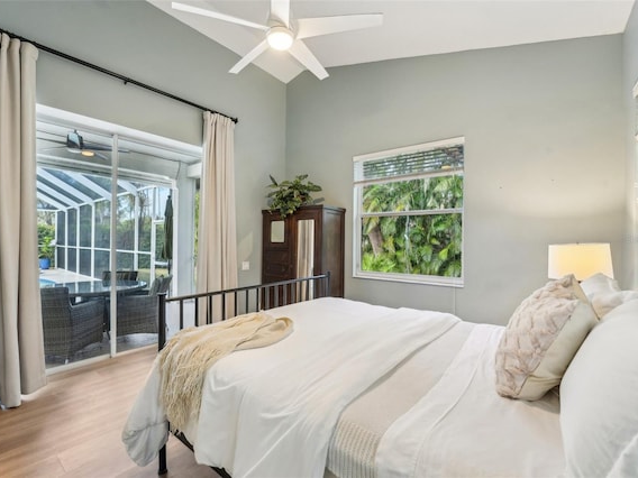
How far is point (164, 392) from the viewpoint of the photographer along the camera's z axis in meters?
1.50

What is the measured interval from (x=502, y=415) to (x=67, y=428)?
250 cm

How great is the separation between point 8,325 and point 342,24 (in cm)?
309

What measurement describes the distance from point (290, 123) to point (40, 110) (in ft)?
9.42

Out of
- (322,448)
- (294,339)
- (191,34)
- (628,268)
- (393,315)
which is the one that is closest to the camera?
(322,448)

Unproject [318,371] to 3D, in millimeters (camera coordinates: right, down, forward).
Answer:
(-5, 525, 1282)

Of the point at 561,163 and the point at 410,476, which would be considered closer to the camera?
the point at 410,476

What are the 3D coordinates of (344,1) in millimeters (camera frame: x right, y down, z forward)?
(216, -2082, 2859)

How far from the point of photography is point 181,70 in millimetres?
3426

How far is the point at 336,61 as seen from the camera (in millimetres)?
3990

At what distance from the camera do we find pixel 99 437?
1.96 metres

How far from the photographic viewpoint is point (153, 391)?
60.9 inches

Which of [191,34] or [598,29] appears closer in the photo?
[598,29]

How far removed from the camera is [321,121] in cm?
433

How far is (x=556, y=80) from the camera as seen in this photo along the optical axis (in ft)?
9.67

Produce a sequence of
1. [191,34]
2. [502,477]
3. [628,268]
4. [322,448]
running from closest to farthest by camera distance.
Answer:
[502,477] → [322,448] → [628,268] → [191,34]

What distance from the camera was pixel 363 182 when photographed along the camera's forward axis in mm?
4021

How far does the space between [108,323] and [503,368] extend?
11.4ft

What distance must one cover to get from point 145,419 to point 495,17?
3.79 meters

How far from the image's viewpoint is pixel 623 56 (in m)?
2.69

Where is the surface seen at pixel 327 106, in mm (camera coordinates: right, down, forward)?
(103, -1751, 4281)

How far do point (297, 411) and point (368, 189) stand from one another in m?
3.28

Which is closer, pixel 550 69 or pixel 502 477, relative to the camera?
pixel 502 477
